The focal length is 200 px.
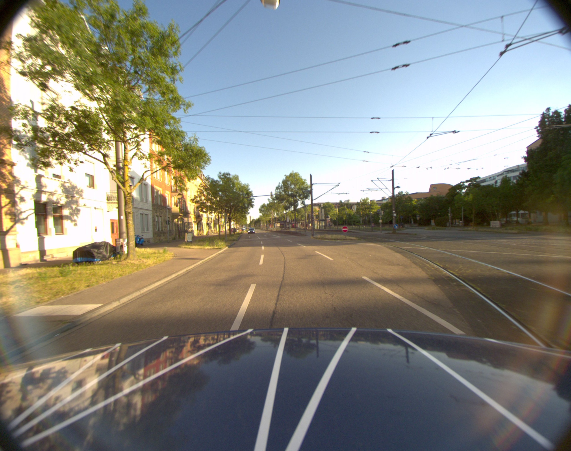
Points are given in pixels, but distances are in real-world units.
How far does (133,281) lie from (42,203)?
10881 millimetres

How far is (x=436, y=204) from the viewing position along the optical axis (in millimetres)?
42467

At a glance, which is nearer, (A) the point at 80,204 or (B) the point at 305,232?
(A) the point at 80,204

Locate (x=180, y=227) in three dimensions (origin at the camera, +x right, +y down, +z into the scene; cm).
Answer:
(-1903, 2, 3598)

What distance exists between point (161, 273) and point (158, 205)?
22.9 m

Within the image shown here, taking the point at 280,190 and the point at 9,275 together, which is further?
the point at 280,190

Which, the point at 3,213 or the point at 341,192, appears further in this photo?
the point at 341,192

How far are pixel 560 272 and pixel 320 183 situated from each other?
22.6 metres

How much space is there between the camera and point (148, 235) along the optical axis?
78.0 ft

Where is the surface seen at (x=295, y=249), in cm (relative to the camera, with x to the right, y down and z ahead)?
(59, 146, 1322)

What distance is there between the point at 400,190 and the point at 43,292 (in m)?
50.0

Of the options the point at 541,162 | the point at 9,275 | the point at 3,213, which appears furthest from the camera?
the point at 541,162

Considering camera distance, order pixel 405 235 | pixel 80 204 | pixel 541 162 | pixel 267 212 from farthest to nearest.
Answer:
pixel 267 212 → pixel 541 162 → pixel 405 235 → pixel 80 204

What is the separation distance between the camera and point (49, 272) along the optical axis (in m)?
8.68

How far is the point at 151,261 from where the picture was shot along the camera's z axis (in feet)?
32.0

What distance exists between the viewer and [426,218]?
4941 centimetres

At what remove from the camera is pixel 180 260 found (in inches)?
427

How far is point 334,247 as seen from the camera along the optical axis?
13.1 m

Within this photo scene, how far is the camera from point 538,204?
25.9 metres

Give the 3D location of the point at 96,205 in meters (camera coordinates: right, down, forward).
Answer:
(-14.95, -1.72, 15.74)

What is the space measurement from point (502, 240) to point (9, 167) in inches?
1103

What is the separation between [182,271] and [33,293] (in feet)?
12.6

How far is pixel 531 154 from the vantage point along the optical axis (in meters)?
29.4
